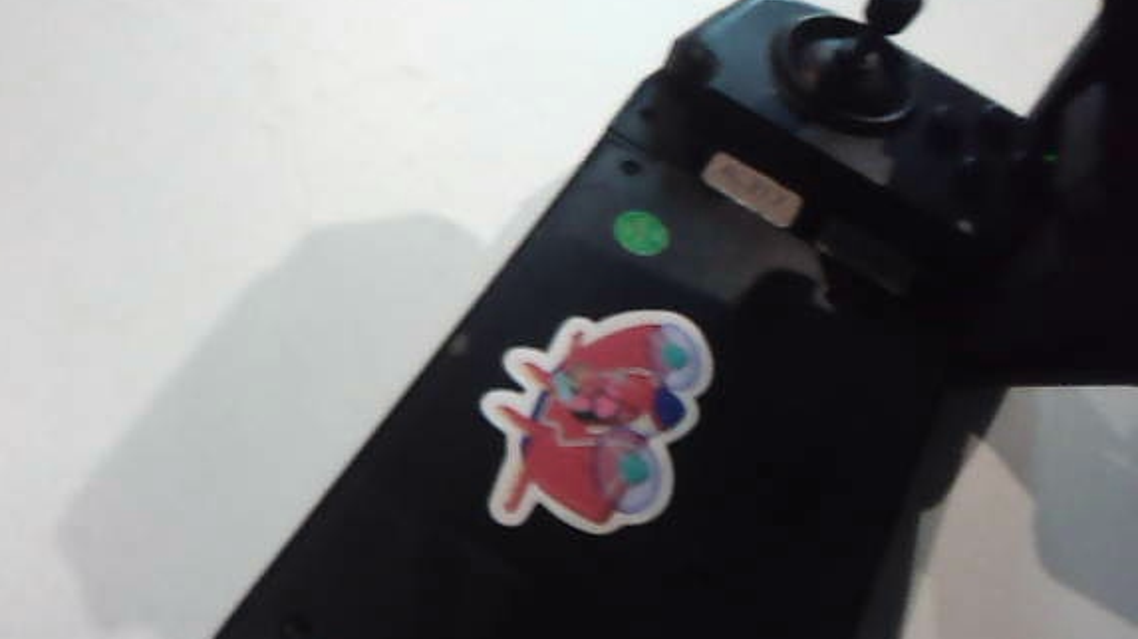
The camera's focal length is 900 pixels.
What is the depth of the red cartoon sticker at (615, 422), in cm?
15.2
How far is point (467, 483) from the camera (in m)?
0.14
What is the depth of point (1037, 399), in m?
0.21
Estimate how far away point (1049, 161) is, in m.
0.17
